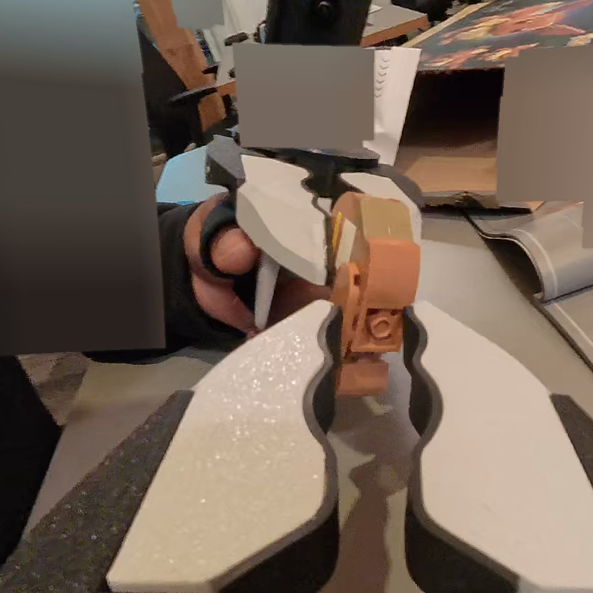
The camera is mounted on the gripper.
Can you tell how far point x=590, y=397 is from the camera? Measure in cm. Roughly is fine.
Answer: about 21 centimetres
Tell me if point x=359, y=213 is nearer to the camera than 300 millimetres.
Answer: yep
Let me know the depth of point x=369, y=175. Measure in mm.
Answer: about 238 millimetres
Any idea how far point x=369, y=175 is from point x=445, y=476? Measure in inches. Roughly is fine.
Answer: about 7 inches
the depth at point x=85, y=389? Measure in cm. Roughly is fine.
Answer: about 37 centimetres
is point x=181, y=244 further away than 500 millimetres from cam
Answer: nope
